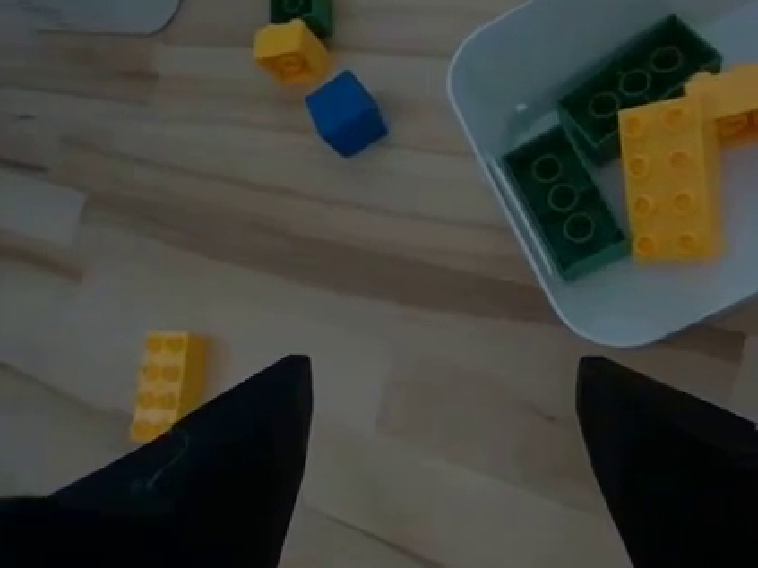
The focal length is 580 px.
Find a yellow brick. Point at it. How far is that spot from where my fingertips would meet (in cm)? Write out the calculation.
Where the fingertips would meet: at (449, 377), depth ≈ 10.9 cm
Yellow brick: at (669, 142), depth ≈ 22.6 cm
Ahead = object depth - fingertip depth = 22.6 - 10.9 = 11.7 cm
Right of the fingertips ≈ 9.7 cm
Down from the fingertips ≈ -7.2 cm
Total distance = sqrt(ahead^2 + right^2 + down^2) = sqrt(11.7^2 + 9.7^2 + (-7.2)^2) = 16.8 cm
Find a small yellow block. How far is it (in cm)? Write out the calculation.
Pixel: (291, 52)
Edges: (273, 72), (312, 33)
Size in the image = sqrt((312 - 273)^2 + (72 - 33)^2) = 55 px
Actual size ≈ 3.3 cm
Distance from the camera = focal length * actual size / size in the image = 580 * 3.3 / 55 = 34.8 cm
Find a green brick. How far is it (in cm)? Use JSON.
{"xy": [642, 76], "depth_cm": 25.9}
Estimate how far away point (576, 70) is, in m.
0.271
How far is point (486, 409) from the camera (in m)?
0.278
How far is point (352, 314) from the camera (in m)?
0.316
